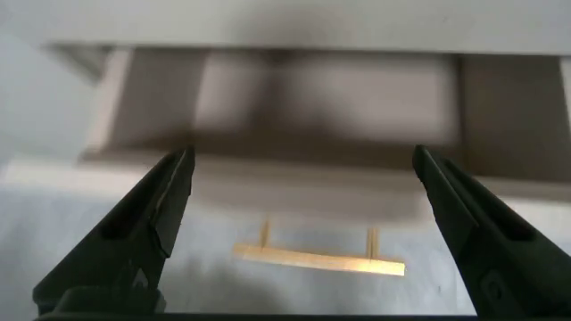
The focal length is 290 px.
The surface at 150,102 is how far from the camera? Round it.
It's about 27 cm away.
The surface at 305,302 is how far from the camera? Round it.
It's about 62 cm away.
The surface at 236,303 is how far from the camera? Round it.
It's about 63 cm away.
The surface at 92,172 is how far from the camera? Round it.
It's about 22 cm away.
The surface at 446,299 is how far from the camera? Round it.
It's about 60 cm away.
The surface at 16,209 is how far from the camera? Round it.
It's about 76 cm away.
